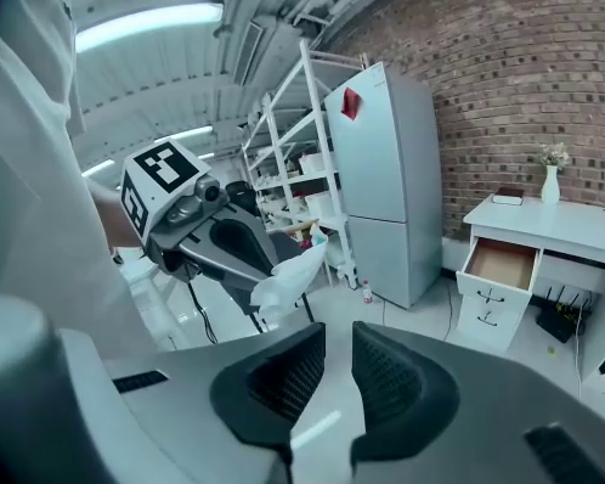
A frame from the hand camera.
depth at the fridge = 3.0 ft.
